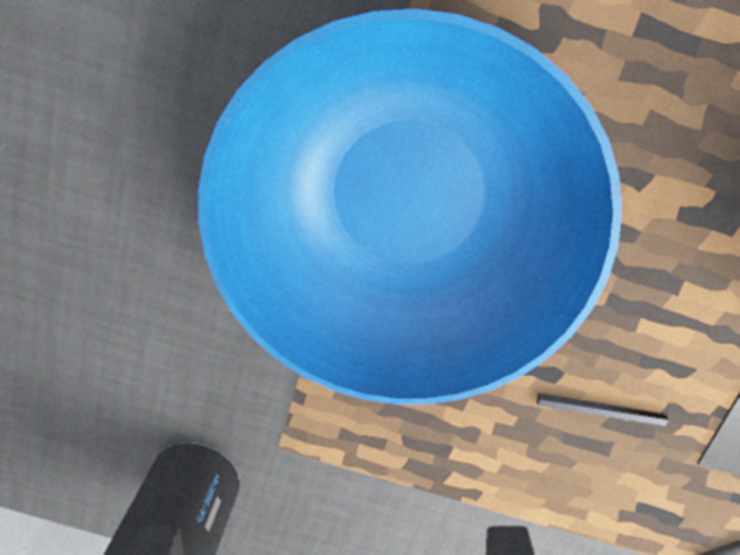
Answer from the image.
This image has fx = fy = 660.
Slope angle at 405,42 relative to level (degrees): 56
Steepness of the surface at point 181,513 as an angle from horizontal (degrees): 90
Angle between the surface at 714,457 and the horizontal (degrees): 1
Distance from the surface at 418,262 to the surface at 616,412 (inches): 5.2
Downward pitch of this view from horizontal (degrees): 63
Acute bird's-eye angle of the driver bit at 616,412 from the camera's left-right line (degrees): 8
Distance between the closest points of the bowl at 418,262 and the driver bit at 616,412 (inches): 2.4
